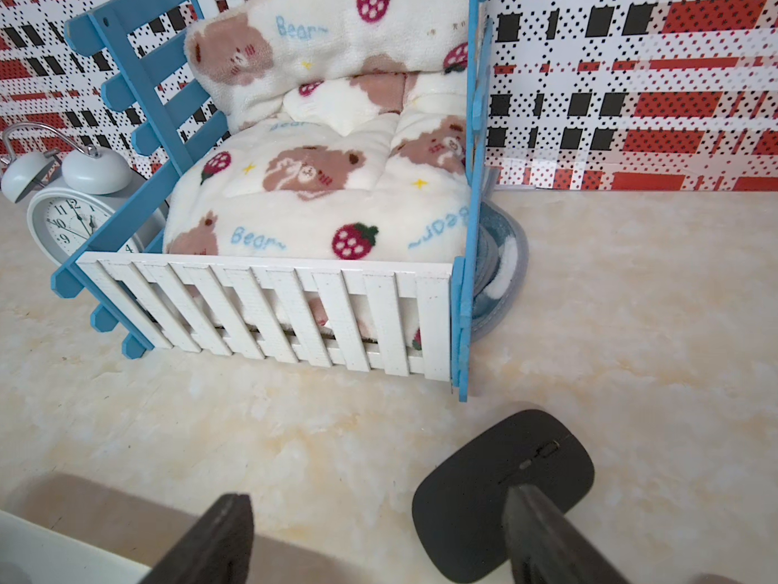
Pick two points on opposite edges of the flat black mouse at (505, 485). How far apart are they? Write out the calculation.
True size ≈ 11.3 cm
Endpoints: (425, 550), (571, 433)
Size in pixels = √((571 - 425)² + (550 - 433)²) = 187 px
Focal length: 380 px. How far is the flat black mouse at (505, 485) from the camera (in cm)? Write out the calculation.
Depth = focal length × true size / size in pixels = 380 × 11.3 / 187 = 23.0 cm
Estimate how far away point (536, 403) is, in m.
0.269
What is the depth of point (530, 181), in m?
0.452
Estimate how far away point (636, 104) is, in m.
0.376
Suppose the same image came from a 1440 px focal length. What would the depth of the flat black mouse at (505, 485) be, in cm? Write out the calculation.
Depth = focal length × true size / size in pixels = 1440 × 11.3 / 187 = 87.0 cm
